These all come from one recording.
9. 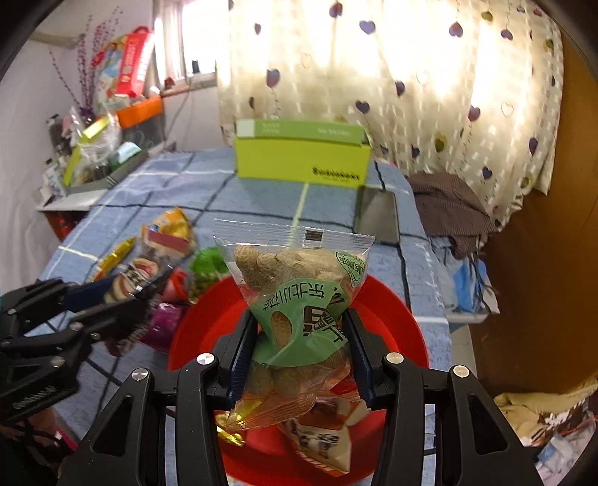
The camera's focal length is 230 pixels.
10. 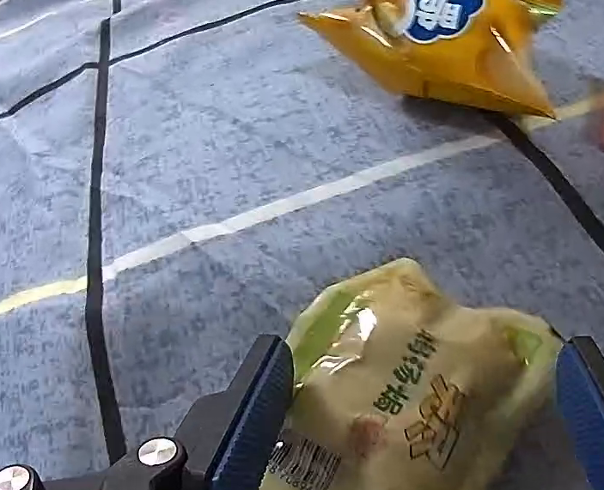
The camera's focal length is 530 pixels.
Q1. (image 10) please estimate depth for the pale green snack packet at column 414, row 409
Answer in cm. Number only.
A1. 11.2

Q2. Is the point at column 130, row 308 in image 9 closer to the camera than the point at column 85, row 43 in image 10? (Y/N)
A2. Y

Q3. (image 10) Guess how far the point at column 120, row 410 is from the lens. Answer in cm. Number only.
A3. 14.7

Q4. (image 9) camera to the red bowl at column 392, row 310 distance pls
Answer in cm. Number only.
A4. 20.7

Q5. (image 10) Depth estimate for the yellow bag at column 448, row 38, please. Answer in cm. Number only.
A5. 16.8

